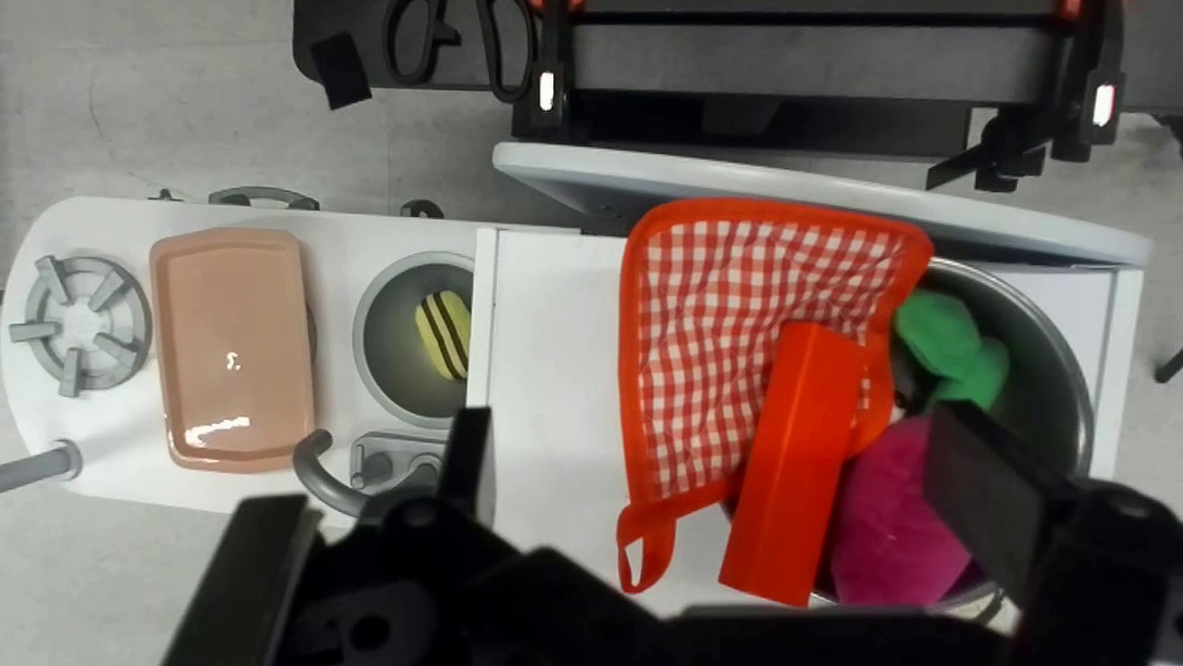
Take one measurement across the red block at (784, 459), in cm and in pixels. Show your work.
Physical size ≈ 3.1 cm
Edge pixels: (750, 450), (840, 475)
Size in pixels = √((840 − 750)² + (475 − 450)²) = 93 px
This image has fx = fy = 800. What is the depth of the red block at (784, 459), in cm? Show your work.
Distance from the camera = focal length × physical size ÷ size in pixels = 800 × 3.1 ÷ 93 = 26.7 cm
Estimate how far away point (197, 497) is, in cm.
79.3
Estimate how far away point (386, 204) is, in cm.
120.4
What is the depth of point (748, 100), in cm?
45.6
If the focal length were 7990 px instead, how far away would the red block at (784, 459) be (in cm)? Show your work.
Distance from the camera = focal length × physical size ÷ size in pixels = 7990 × 3.1 ÷ 93 = 266.3 cm
